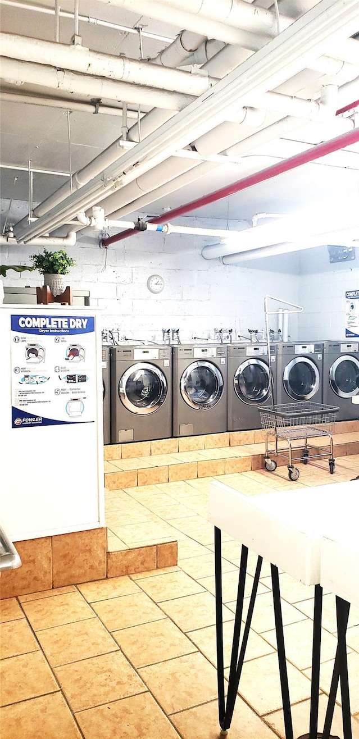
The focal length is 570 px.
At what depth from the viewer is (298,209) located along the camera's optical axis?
24.3 ft

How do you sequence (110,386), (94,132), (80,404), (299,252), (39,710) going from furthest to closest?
(299,252), (110,386), (94,132), (80,404), (39,710)

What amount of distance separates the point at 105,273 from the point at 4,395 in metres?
4.91

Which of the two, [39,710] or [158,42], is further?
[158,42]

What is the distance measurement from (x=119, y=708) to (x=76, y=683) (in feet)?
0.79

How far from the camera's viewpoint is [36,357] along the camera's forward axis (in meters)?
2.99

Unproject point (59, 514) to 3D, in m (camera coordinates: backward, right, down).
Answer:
(-3.09, -0.65, 0.79)

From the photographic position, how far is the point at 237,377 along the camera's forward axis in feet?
21.9

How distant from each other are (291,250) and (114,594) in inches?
194

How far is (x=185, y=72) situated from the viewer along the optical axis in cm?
267

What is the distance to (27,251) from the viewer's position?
7169mm

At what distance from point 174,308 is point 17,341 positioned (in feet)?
17.2

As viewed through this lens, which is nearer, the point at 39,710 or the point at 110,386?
the point at 39,710

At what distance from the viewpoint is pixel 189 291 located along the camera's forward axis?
8.18 meters

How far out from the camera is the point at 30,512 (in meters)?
3.01

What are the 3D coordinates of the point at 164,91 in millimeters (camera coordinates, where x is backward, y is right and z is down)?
(-2979, -79, -1453)

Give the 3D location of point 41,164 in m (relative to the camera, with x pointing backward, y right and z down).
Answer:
(-5.63, -1.36, -2.02)

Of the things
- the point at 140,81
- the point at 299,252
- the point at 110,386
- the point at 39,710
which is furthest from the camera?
the point at 299,252

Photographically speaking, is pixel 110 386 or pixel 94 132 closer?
pixel 94 132

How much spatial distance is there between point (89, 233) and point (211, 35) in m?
5.13

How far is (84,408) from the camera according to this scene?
3129mm

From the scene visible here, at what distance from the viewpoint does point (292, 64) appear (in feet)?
7.36

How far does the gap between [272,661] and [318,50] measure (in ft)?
8.11
